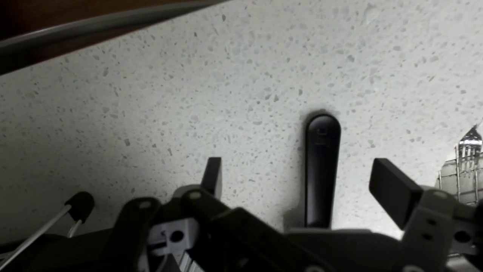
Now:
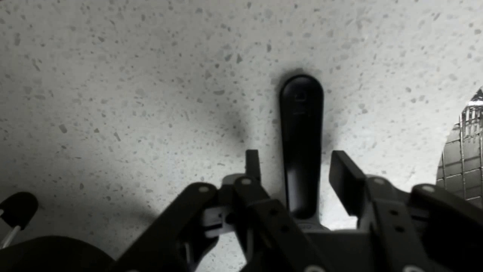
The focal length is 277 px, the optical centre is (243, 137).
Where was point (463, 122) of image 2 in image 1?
[459, 159]
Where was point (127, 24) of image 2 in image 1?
[193, 67]
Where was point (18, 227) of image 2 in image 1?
[80, 221]
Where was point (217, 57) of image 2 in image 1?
[259, 96]
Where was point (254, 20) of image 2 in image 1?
[291, 71]
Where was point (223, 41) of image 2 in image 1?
[265, 84]
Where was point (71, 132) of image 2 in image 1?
[133, 145]
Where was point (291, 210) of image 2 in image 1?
[308, 222]
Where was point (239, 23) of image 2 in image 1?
[279, 72]
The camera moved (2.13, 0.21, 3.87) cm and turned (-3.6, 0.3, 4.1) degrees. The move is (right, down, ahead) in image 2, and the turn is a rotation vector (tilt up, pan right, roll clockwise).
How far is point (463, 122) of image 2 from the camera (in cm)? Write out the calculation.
In image 1: (459, 159)
Lens distortion: small
Without the rotation = (459, 159) rotated by (3.6, -0.3, -4.1) degrees = (457, 126)
Parallax in x = 457 - 463 = -6 px, too small to triangulate
Estimated depth ≈ 39.1 cm
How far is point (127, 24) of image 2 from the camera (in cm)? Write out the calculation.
In image 1: (193, 67)
Lens distortion: small
Without the rotation = (193, 67) rotated by (3.6, -0.3, -4.1) degrees = (185, 52)
Parallax in x = 185 - 127 = 58 px
Pixels from centre = 185 - 243 = -58 px
Depth = (focal length × move right - pixels from centre × move ahead) / parallax = (277 × 2.13 - (-58) × 3.87) / 58 = (590.01 - (-224.46)) / 58 = 814.47 / 58 = 14.0 cm
